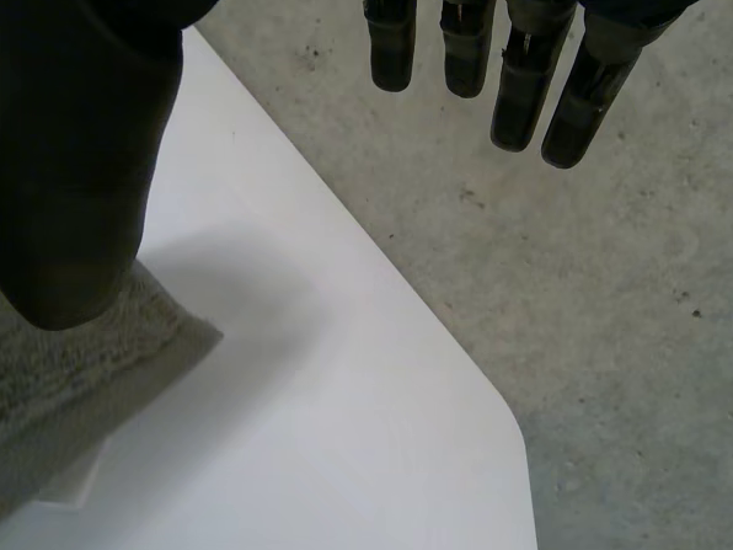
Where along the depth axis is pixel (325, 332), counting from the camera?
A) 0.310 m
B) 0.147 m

A)

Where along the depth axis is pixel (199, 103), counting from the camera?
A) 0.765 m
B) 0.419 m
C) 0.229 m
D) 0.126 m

B)

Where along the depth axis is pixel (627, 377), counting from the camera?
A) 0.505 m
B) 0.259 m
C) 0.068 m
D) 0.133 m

A)

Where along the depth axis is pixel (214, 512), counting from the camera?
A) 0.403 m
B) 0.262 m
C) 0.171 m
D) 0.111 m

C)

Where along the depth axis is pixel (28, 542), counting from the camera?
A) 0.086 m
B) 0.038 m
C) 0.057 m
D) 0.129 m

D)

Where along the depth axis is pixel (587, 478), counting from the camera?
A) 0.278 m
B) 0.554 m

B)

